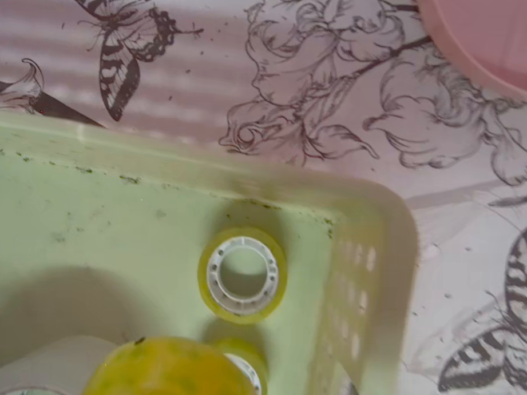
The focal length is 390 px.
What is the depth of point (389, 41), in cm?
20.4
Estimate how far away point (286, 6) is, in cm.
20.9
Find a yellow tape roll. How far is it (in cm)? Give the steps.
Location: (237, 307)
Endpoints: (242, 227), (242, 323)
Apparent size = 323 - 227 = 96 px
Physical size ≈ 4.5 cm
Depth = focal length × physical size / apparent size = 390 × 4.5 / 96 = 18.3 cm
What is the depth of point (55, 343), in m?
0.214
